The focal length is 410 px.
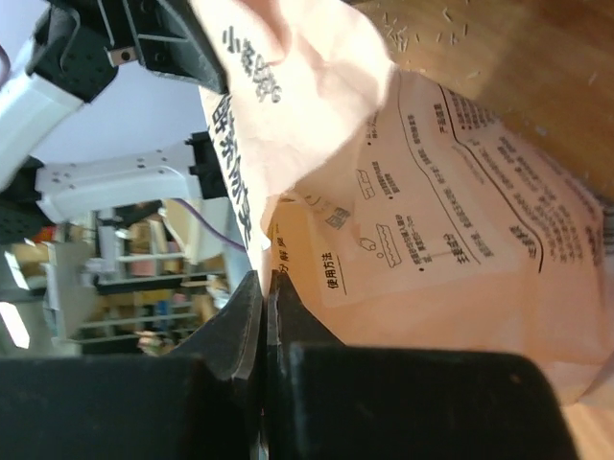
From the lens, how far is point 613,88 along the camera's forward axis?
21.7 centimetres

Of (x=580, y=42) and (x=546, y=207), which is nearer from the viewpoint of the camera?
(x=546, y=207)

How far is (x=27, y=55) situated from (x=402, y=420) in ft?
1.41

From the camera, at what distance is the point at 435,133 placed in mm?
226

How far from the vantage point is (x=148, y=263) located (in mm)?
4426

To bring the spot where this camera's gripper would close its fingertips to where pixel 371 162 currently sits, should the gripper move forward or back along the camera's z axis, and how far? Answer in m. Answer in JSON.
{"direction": "forward", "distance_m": 0.067}

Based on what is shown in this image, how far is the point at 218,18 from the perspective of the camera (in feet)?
0.63

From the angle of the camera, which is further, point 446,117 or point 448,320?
point 446,117

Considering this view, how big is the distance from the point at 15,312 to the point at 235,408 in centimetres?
513.1

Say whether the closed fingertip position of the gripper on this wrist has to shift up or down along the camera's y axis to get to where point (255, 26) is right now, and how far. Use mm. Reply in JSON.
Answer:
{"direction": "up", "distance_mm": 99}

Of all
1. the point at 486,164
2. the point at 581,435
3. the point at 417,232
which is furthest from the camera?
the point at 581,435

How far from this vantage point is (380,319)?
0.533ft

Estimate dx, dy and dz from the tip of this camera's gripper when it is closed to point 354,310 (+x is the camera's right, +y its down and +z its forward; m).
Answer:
(0.039, 0.014, 0.014)

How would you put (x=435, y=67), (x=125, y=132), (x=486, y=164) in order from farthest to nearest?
1. (x=125, y=132)
2. (x=435, y=67)
3. (x=486, y=164)

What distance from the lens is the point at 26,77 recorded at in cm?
32.5

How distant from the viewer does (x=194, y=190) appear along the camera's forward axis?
0.51 m

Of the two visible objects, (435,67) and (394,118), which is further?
(435,67)

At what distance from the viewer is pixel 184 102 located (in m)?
0.79

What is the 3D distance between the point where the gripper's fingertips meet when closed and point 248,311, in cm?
5.0

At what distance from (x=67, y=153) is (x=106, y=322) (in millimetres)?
4158

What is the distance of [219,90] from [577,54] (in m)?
0.19

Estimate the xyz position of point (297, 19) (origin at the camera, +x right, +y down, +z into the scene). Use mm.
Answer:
(-4, -79, 154)

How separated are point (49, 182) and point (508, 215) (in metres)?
0.48

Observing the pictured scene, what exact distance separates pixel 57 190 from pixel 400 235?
43.7 cm

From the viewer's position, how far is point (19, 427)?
28 mm

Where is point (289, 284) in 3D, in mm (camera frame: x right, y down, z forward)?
(-6, 16, 122)

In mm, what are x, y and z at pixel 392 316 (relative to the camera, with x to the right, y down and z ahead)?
(33, 34, 164)
